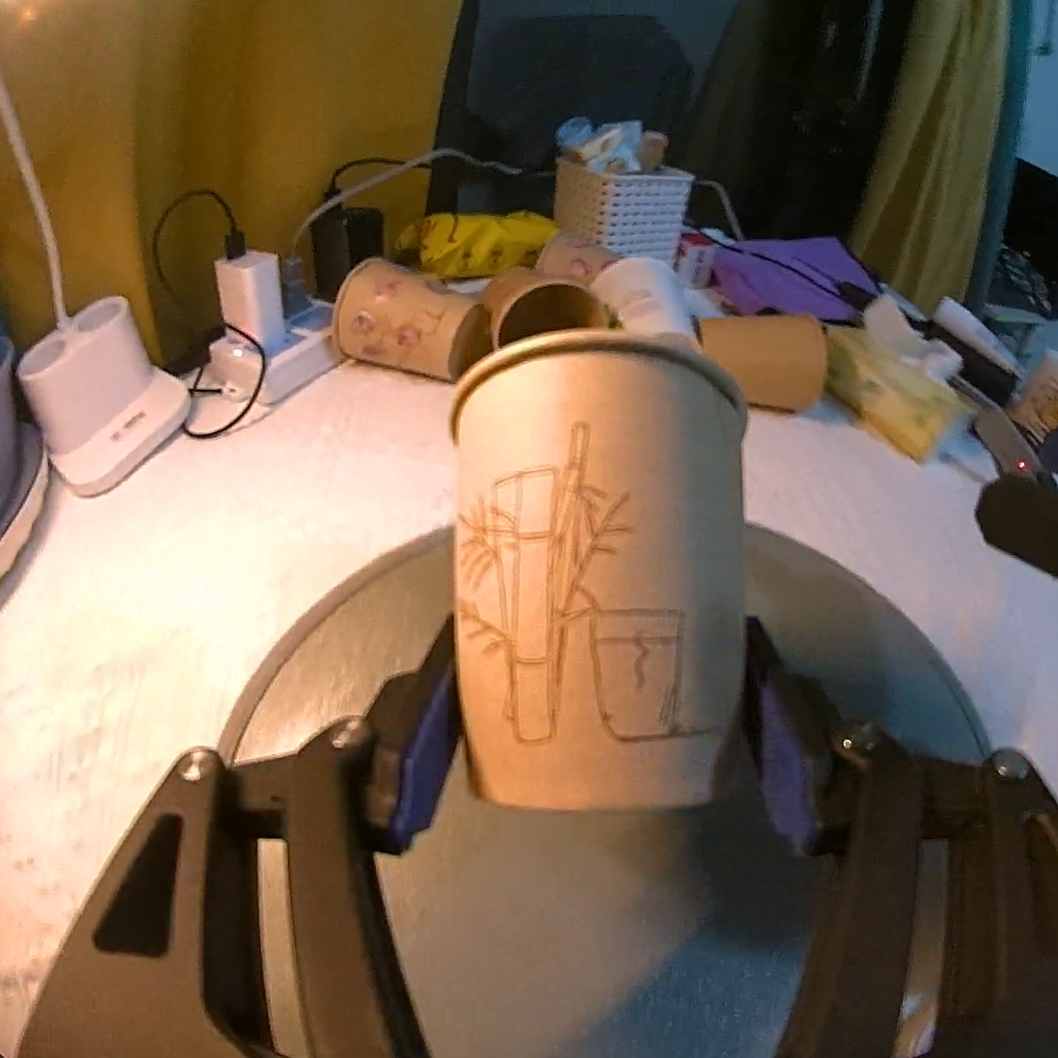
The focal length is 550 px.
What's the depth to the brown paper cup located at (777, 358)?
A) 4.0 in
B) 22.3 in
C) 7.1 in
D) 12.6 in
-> D) 12.6 in
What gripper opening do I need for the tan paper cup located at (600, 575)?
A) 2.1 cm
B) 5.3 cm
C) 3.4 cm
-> B) 5.3 cm
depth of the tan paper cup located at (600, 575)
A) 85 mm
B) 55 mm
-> A) 85 mm
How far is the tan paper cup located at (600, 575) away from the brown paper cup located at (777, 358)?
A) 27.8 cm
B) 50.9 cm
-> A) 27.8 cm
